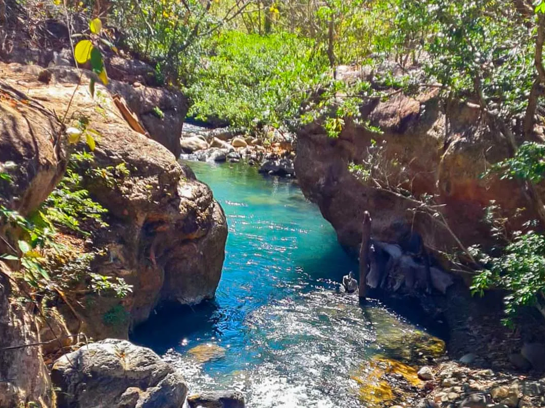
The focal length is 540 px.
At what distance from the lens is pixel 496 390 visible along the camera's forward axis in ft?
25.2

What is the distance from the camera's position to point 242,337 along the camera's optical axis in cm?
1006

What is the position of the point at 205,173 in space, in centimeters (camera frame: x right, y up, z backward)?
(-295, 136, -2389)

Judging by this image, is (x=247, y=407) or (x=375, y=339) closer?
(x=247, y=407)

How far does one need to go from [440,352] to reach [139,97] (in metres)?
10.3

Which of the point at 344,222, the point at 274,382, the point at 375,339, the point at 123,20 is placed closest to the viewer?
the point at 274,382

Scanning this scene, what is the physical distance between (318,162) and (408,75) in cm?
448

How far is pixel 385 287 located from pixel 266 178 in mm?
12183

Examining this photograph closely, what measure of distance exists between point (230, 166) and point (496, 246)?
17814mm

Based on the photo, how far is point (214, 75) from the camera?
69.2 ft

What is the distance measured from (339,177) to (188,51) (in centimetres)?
816

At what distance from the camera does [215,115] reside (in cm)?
2454

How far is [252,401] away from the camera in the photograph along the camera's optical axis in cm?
791

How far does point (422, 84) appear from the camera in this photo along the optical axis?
1072 centimetres

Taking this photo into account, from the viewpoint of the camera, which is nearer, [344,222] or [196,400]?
[196,400]

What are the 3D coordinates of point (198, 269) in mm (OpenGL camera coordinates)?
(-1466, -1309, -10804)

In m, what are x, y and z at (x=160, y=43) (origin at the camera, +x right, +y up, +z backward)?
(-3.84, 5.49, -18.54)

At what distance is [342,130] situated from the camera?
14.0 m

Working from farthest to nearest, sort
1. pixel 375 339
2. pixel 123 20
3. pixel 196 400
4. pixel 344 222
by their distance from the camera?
pixel 123 20 > pixel 344 222 > pixel 375 339 > pixel 196 400

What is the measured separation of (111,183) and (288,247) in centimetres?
839

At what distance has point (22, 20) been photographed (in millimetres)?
14899

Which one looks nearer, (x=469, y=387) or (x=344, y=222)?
(x=469, y=387)

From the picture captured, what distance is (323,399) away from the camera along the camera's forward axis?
8.08 metres
